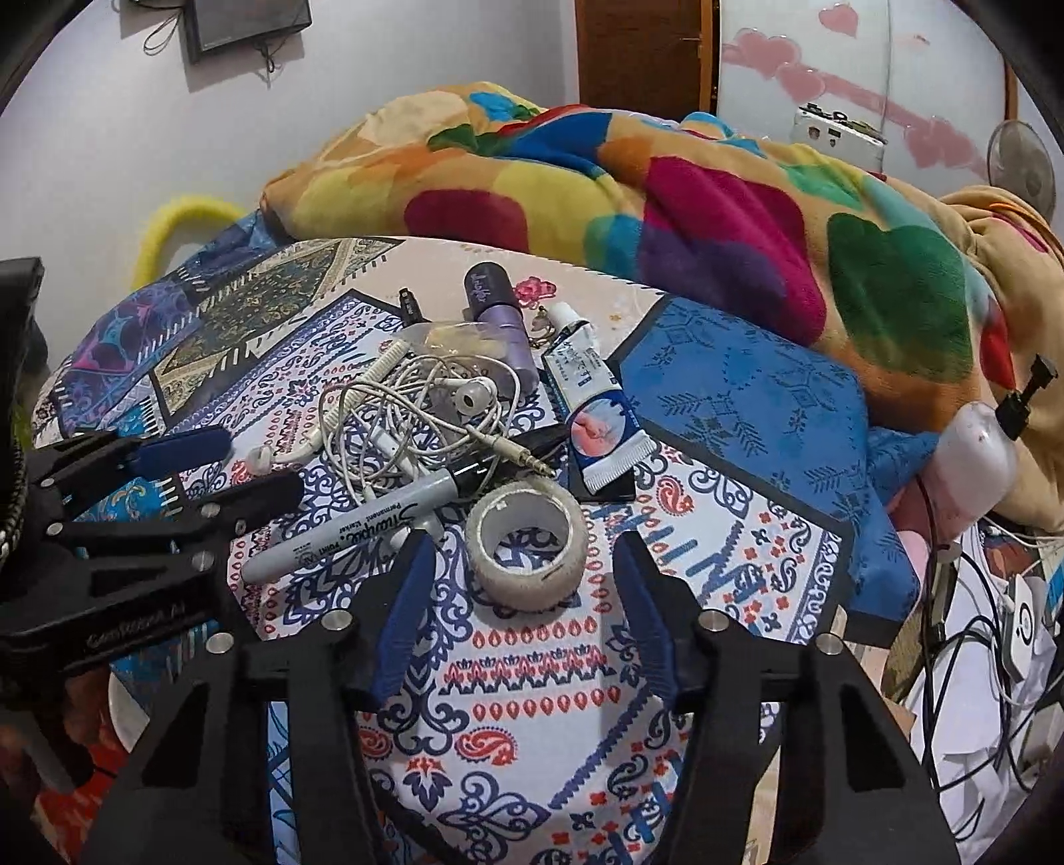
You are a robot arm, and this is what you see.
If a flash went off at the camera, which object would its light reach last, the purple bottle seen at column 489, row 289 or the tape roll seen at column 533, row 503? the purple bottle
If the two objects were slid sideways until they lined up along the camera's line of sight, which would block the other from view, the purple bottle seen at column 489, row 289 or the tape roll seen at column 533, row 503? the tape roll
